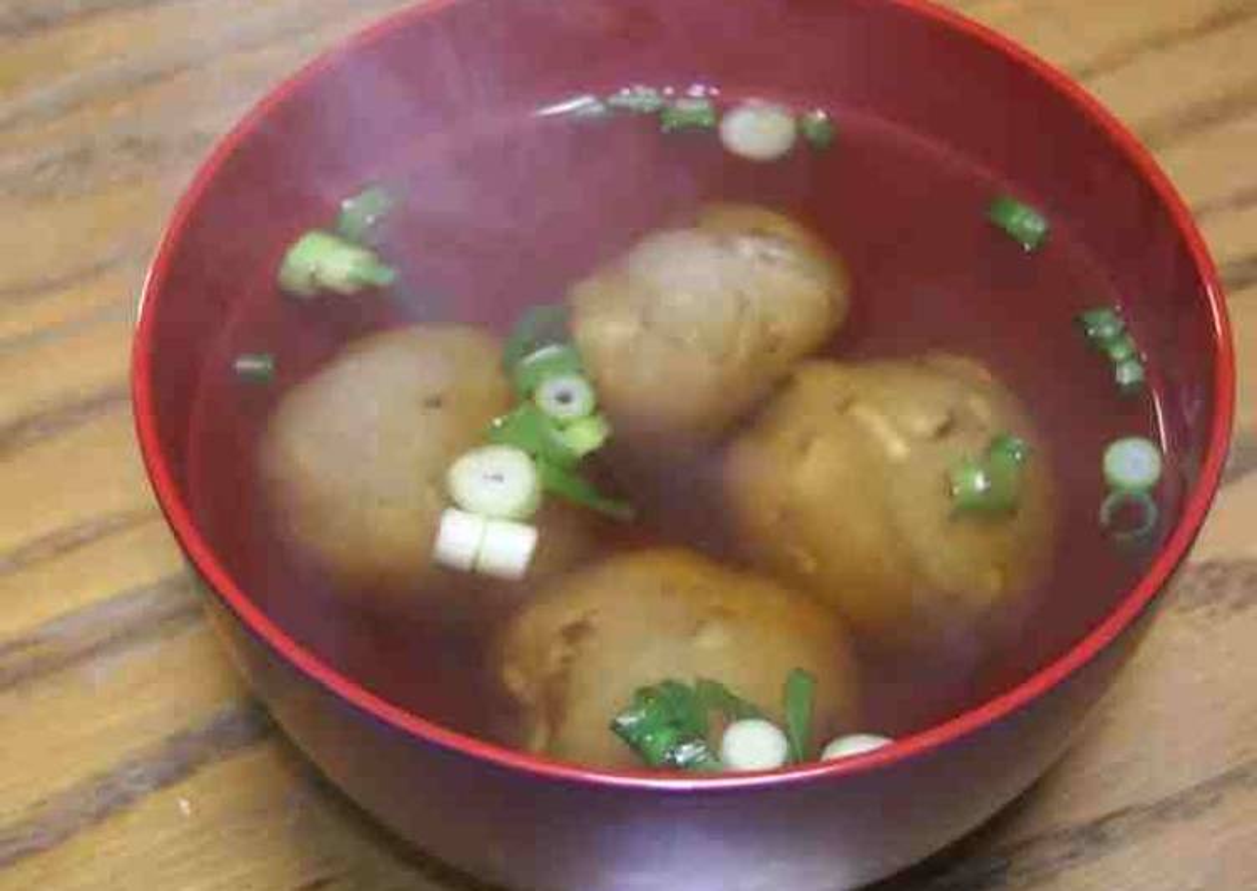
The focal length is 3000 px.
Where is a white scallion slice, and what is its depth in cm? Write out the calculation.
Position in the image: (496, 483)
Opposite edges: (446, 474), (539, 489)
Apparent size = √((539 − 446)² + (489 − 474)²) = 94 px
Physical size ≈ 1.0 cm
Distance from the camera = focal length × physical size / apparent size = 3000 × 1.0 / 94 = 31.9 cm
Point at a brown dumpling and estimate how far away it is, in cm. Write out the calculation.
Position in the image: (663, 643)
Opposite edges: (492, 667), (844, 633)
Apparent size = √((844 − 492)² + (667 − 633)²) = 354 px
Physical size ≈ 3.6 cm
Distance from the camera = focal length × physical size / apparent size = 3000 × 3.6 / 354 = 30.5 cm
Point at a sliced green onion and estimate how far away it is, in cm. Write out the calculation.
Position in the image: (332, 267)
Opposite edges: (280, 265), (395, 272)
Apparent size = √((395 − 280)² + (272 − 265)²) = 115 px
Physical size ≈ 1.3 cm
Distance from the camera = focal length × physical size / apparent size = 3000 × 1.3 / 115 = 33.9 cm
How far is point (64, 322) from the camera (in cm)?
36.7
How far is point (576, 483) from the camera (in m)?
0.33
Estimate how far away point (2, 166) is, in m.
0.39
